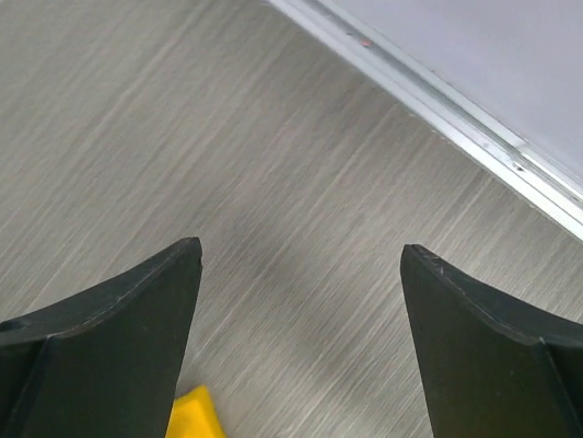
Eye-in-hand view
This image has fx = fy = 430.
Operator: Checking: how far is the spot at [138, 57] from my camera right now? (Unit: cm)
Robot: Around 34.7 cm
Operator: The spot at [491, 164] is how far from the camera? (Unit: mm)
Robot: Around 311 mm
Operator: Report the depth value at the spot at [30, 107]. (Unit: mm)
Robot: Around 353 mm
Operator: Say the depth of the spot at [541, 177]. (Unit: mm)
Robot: Around 330 mm
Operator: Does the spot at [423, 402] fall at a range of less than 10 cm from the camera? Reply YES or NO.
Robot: NO
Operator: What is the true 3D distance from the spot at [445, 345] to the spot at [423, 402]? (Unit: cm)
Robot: Around 23.0 cm
